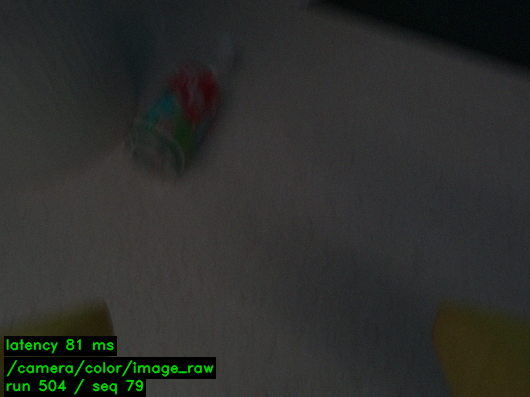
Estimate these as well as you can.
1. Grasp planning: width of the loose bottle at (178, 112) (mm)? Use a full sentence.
Measured across, the loose bottle at (178, 112) comes to 60 millimeters.
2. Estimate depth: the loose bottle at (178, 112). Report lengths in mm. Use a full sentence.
Relative to the camera, the loose bottle at (178, 112) sits at a depth of 329 millimeters.
